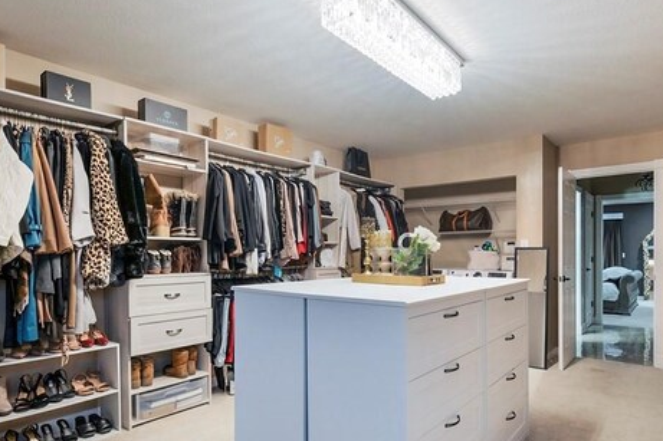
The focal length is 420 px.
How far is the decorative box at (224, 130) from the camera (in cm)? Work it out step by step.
Opposite edges: (210, 131), (241, 132)
Actual span parallel to the image plane: about 25.4 cm
Span in the image = sqrt((241 - 210)^2 + (132 - 131)^2) = 31 px
Depth = focal length * actual span / span in the image = 420 * 25.4 / 31 = 344.1 cm
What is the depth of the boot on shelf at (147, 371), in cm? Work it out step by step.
Opposite edges: (147, 356), (147, 386)
Actual span parallel to the image plane: about 20.8 cm
Span in the image = 386 - 356 = 30 px
Depth = focal length * actual span / span in the image = 420 * 20.8 / 30 = 291.2 cm
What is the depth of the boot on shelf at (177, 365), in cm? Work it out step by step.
Opposite edges: (179, 348), (179, 378)
Actual span parallel to the image plane: about 21.6 cm
Span in the image = 378 - 348 = 30 px
Depth = focal length * actual span / span in the image = 420 * 21.6 / 30 = 302.4 cm
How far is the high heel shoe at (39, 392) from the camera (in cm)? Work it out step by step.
Opposite edges: (39, 373), (40, 407)
Actual span parallel to the image plane: about 20.2 cm
Span in the image = sqrt((40 - 39)^2 + (407 - 373)^2) = 34 px
Depth = focal length * actual span / span in the image = 420 * 20.2 / 34 = 249.5 cm
